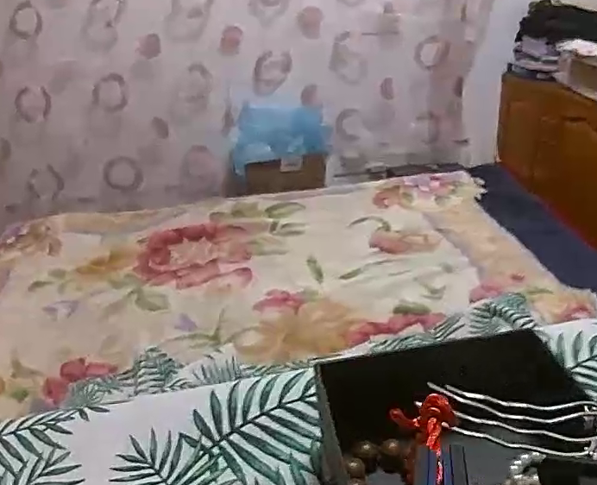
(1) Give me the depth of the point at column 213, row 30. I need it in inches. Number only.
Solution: 74.5
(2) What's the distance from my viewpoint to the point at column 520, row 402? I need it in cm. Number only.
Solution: 28.1
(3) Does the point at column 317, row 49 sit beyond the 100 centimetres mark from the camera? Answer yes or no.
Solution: Yes.
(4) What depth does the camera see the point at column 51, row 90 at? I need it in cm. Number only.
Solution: 182.5
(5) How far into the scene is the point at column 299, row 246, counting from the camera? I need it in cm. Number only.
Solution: 116.7
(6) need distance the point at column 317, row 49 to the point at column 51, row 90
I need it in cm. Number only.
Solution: 104.0
